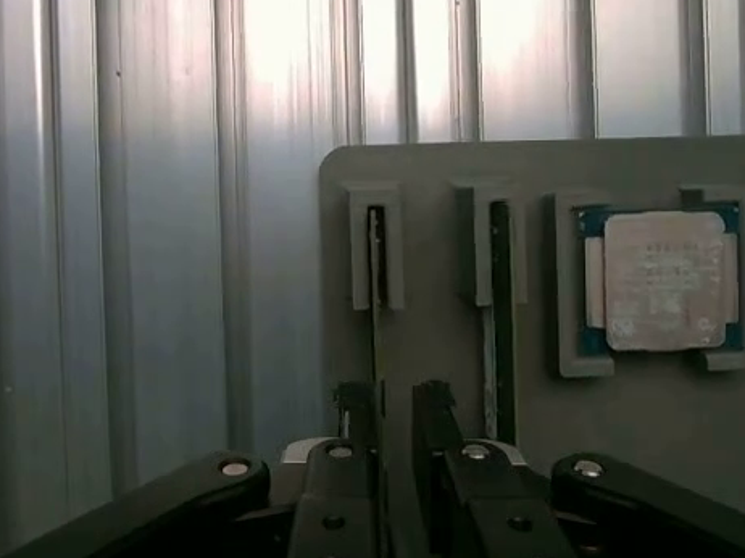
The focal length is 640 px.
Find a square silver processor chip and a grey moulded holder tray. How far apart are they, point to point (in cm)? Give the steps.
Square silver processor chip: at (665, 260), depth ≈ 19.5 cm
Grey moulded holder tray: at (486, 273), depth ≈ 18.5 cm
Difference across the image ≈ 5.7 cm
Depth difference = 19.5 − 18.5 = 1.0 cm
Distance = √(difference across the image² + depth difference²) = √(5.7² + 1.0²) = 5.8 cm
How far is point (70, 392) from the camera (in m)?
0.21
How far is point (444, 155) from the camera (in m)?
0.21
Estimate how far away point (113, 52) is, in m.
0.21
